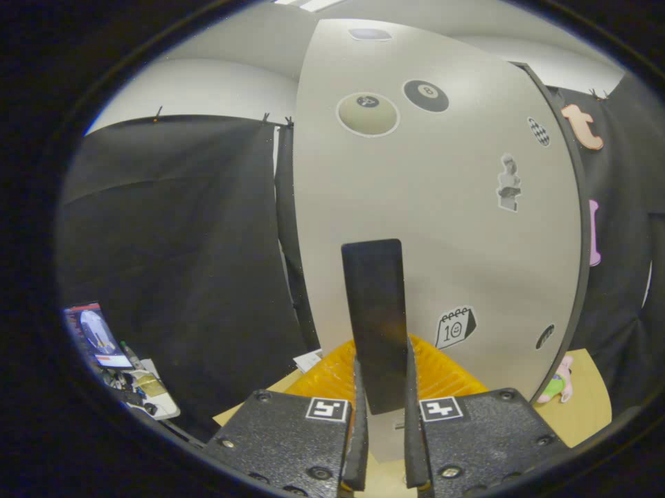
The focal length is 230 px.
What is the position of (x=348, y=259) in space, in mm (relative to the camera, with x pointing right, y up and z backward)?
(7, -5, -100)

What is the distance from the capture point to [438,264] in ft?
0.44

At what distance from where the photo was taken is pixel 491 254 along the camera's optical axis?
0.458 ft

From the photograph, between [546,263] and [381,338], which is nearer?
[381,338]

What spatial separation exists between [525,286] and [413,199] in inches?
5.71

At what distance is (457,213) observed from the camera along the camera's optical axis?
0.440ft

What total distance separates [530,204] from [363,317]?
18.7cm

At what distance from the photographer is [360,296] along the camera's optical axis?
0.324 ft

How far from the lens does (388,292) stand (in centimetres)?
9.8

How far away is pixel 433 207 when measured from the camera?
0.433 ft

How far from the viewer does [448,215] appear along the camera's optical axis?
0.13 m

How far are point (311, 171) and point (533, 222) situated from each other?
193mm

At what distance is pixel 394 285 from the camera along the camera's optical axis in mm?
98

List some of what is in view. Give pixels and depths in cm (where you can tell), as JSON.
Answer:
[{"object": "shoe cabinet door", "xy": [437, 207], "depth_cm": 13.2}, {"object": "dark handle", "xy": [375, 319], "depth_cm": 9.8}, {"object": "counter", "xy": [589, 395]}]

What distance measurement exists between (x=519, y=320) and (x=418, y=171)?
183 mm

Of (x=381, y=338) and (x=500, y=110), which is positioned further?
(x=500, y=110)

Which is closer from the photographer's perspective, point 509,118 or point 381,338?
point 381,338

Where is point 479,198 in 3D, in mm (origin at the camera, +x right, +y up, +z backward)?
(103, 44, -135)
